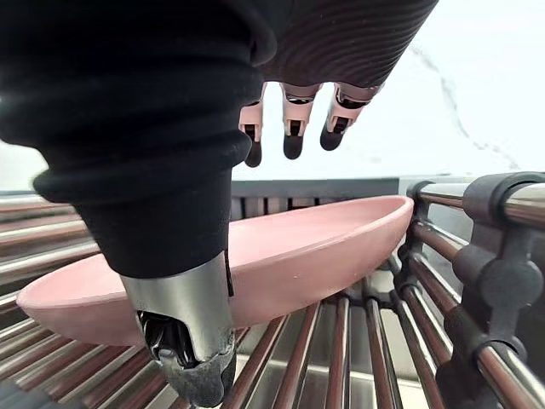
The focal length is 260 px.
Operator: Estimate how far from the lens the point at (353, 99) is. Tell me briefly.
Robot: I'd estimate 11.7 cm.
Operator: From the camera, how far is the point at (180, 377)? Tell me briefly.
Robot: Approximately 6.7 cm.
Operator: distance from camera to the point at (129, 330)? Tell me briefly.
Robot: I'd estimate 8.5 cm.
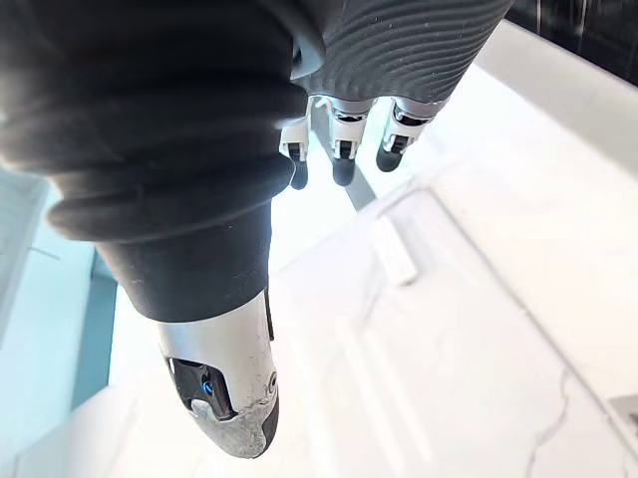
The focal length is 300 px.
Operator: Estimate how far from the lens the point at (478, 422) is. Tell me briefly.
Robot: I'd estimate 58.0 cm.
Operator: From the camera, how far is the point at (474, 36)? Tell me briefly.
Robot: Approximately 7.3 cm.
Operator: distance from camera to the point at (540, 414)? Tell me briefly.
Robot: I'd estimate 53.3 cm.
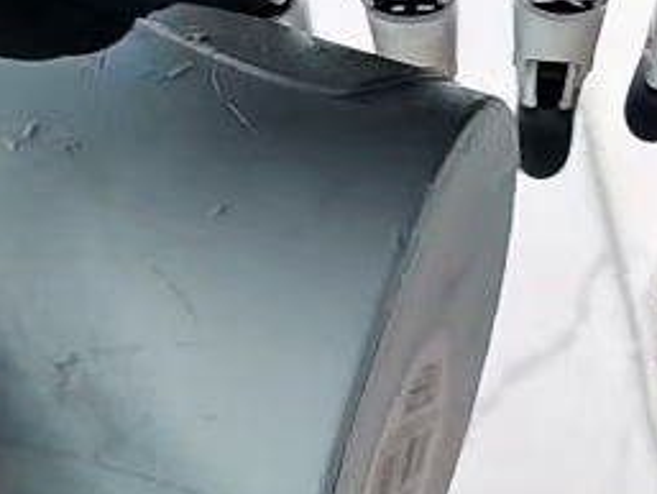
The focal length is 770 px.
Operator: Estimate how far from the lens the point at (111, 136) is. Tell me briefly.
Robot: I'd estimate 8.5 cm.
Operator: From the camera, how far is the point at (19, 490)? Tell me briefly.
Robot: Approximately 9.0 cm.
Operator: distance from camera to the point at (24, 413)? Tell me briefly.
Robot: I'd estimate 8.7 cm.
